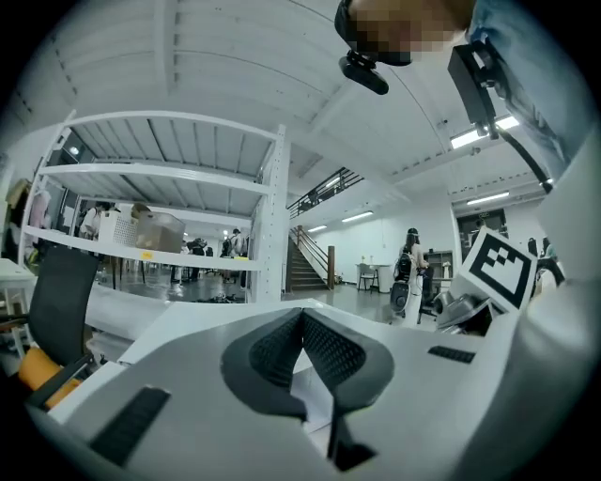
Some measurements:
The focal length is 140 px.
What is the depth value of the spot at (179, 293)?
204.7 centimetres
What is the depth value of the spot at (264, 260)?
70.2 centimetres
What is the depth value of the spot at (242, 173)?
125.2 centimetres
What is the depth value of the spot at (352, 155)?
200.6 centimetres
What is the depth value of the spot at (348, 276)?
458.6 centimetres
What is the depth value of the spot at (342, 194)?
353.9 centimetres
